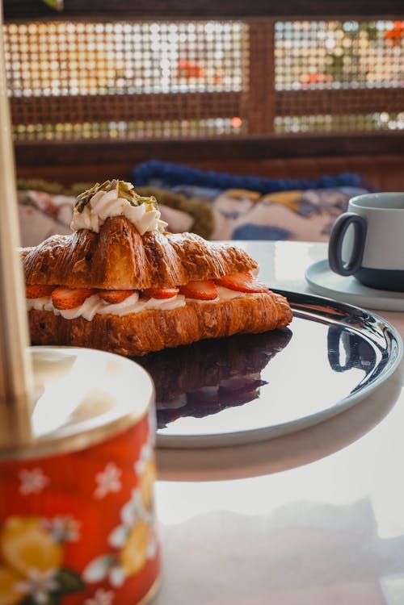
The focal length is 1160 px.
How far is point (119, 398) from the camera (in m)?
0.422
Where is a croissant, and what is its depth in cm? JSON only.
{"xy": [140, 281], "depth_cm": 65.2}
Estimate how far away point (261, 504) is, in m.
0.486
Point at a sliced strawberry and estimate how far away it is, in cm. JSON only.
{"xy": [241, 283], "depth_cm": 70.5}
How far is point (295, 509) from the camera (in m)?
0.483
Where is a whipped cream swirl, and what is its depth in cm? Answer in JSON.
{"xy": [116, 208], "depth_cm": 66.6}
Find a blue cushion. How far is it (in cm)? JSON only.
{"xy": [230, 181], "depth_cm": 161.7}
